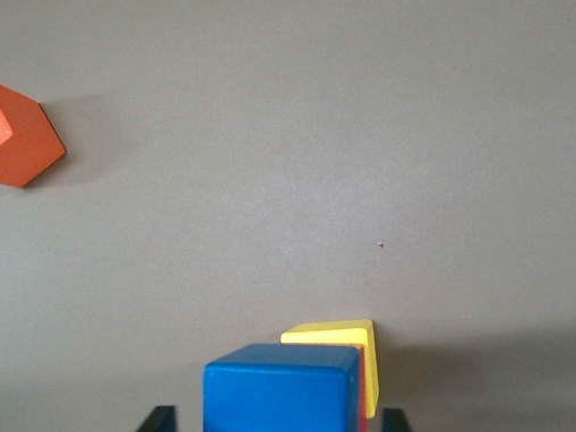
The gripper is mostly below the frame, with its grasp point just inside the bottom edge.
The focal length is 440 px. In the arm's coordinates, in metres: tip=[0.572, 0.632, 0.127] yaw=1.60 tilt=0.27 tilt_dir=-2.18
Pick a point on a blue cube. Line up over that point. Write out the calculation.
Blue cube: at (278, 429)
Where the gripper would land: (282, 426)
Gap right in the image ~ 0.005 m
Gap up in the image ~ 0.007 m
Image right, in the arm's axes = (cos(yaw), sin(yaw)) = (cos(1.60), sin(1.60)) = (-0.029, 1.000)
Image up, in the arm's axes = (-sin(yaw), cos(yaw)) = (-1.000, -0.029)
Move = gap right * image right + gap up * image up = 0.005 * (-0.029, 1.000) + 0.007 * (-1.000, -0.029) = (-0.007, 0.005) m
Target = tip + move = (0.572, 0.632) + (-0.007, 0.005) = (0.565, 0.637) m
Distance to move = sqrt((-0.007)**2 + 0.005**2) = 0.009 m
Lined up already (within 0.02 m)? 0.009 < 0.02, so yes
